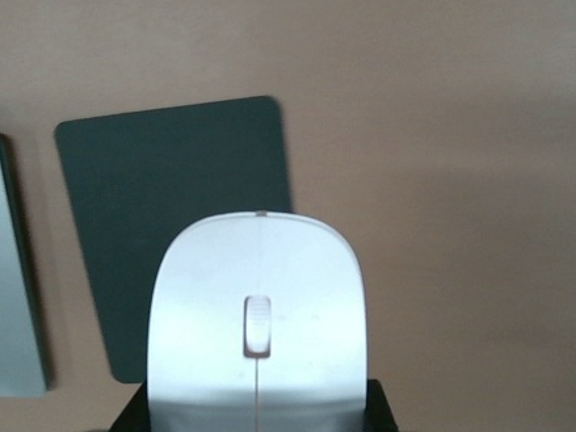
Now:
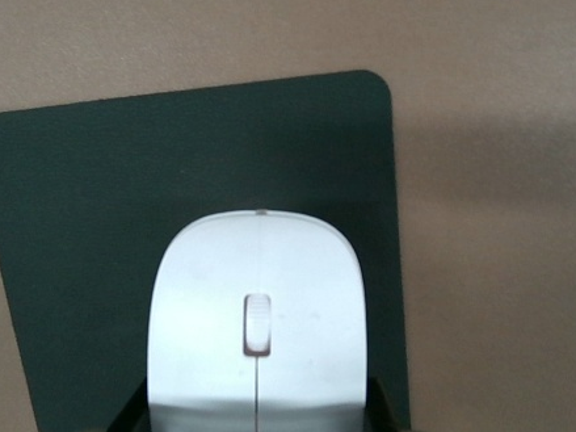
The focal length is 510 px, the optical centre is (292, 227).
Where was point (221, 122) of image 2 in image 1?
[188, 125]
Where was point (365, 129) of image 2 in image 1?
[268, 128]
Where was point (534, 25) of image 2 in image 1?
[360, 68]
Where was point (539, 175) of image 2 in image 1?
[369, 153]
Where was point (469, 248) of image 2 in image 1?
[331, 196]
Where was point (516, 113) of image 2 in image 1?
[353, 118]
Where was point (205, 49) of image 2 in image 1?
[178, 85]
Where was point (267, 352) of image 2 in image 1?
moved
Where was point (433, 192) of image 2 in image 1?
[309, 164]
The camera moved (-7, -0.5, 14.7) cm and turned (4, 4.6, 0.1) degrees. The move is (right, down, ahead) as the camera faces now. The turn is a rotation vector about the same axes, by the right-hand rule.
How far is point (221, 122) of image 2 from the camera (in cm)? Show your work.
Match in image 1: (188, 125)
Lens distortion: small
Without the rotation = (188, 125) rotated by (-4, -4.6, -0.1) degrees = (146, 160)
Parallax in x = 146 - 221 = -75 px
Pixels from centre = 146 - 292 = -146 px
Depth = (focal length · move right - pixels from centre · move ahead) / parallax = (510 · (-7) - (-146) · 14.7) / (-75) = (-3570 - (-2146.2)) / (-75) = -1423.8 / (-75) = 19.0 cm
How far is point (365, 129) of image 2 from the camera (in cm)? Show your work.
Match in image 1: (268, 128)
Lens distortion: small
Without the rotation = (268, 128) rotated by (-4, -4.6, -0.1) degrees = (227, 164)
Parallax in x = 227 - 365 = -138 px
Pixels from centre = 227 - 292 = -65 px
Depth = (focal length · move right - pixels from centre · move ahead) / parallax = (510 · (-7) - (-65) · 14.7) / (-138) = (-3570 - (-955.5)) / (-138) = -2614.5 / (-138) = 18.9 cm
